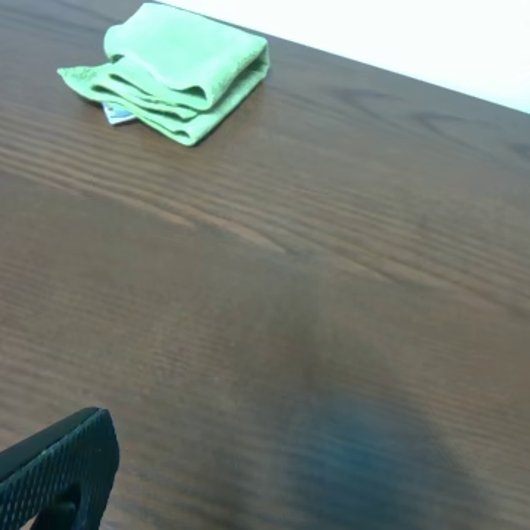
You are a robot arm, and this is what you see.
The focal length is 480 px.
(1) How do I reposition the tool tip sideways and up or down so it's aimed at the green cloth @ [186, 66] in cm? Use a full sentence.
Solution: In the plane at right angles to the fingers, the tool must move to align with the green cloth by 12.0 centimeters left and 4.8 centimeters up.
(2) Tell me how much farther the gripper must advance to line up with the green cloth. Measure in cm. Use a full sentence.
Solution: The remaining forward travel before the fingers are even with the green cloth is 35.0 centimeters.
